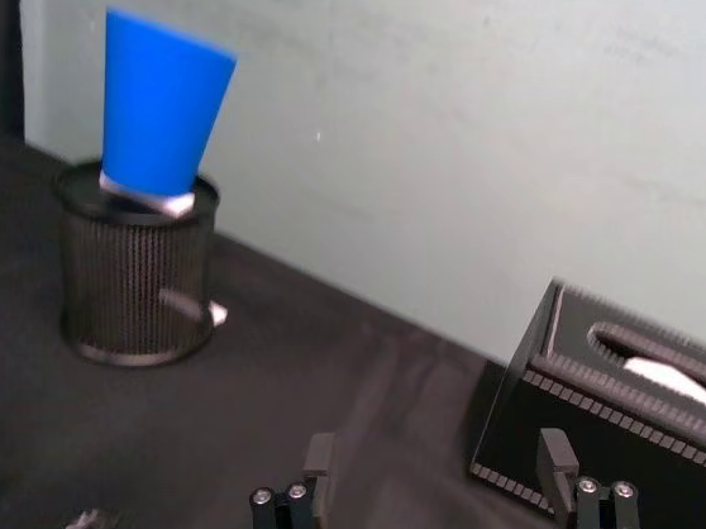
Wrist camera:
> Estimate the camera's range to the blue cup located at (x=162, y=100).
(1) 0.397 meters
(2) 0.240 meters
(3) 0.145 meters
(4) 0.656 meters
2
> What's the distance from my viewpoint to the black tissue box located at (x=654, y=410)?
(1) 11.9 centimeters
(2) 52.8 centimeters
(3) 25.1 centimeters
3
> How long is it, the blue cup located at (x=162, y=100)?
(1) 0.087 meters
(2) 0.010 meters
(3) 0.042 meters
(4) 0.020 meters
1
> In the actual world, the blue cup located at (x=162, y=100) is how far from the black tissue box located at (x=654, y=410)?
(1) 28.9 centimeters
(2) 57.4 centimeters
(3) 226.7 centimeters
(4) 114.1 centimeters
1
